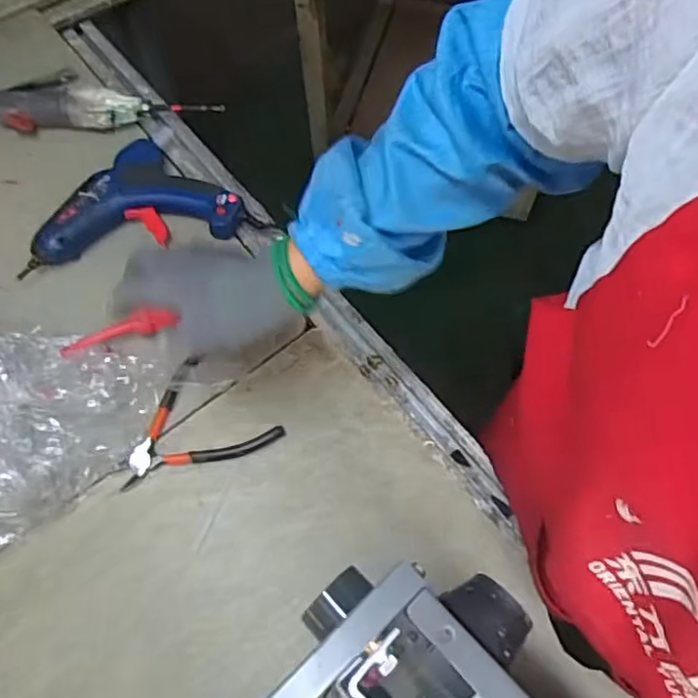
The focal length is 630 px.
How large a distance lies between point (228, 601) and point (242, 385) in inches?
7.44

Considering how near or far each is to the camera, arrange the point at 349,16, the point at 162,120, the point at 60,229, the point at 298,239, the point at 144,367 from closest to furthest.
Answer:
the point at 298,239 < the point at 144,367 < the point at 60,229 < the point at 162,120 < the point at 349,16

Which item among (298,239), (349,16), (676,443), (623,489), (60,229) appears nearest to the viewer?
(676,443)

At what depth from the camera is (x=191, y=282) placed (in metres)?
0.454

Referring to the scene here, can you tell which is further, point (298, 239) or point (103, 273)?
point (103, 273)

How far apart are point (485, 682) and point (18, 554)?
0.430 meters

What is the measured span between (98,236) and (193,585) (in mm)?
364

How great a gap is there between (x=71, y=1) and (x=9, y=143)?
263mm

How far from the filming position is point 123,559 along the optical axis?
0.536 m

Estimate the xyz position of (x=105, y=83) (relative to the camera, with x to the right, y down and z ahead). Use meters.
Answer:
(-0.303, -0.331, 0.787)

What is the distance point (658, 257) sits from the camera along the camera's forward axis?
0.202 m

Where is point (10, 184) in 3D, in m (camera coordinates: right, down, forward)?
(-0.385, -0.187, 0.718)

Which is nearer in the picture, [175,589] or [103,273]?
[175,589]

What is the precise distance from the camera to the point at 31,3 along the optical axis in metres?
0.850

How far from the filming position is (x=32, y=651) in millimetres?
504

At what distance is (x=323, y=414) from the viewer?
584 mm

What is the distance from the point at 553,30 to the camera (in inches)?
9.75

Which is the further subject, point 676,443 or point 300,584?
point 300,584

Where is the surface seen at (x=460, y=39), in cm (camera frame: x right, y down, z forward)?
(6.1, -16.9, 34.5)

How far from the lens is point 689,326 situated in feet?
0.631

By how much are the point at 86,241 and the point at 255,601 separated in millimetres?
393

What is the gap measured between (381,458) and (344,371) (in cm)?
9.2

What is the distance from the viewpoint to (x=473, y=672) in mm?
279
